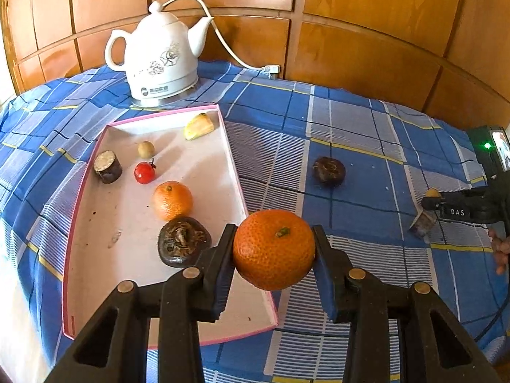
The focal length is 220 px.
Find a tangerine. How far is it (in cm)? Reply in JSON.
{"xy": [273, 255], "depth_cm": 8.4}
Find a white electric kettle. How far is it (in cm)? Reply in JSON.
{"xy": [162, 53], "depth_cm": 31.6}
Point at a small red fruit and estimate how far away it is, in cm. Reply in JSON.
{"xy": [143, 172], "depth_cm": 22.9}
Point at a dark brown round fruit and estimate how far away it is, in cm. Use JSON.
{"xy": [328, 169], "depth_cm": 26.7}
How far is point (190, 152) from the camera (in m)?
0.287
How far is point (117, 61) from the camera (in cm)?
53.3
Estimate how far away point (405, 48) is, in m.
0.404
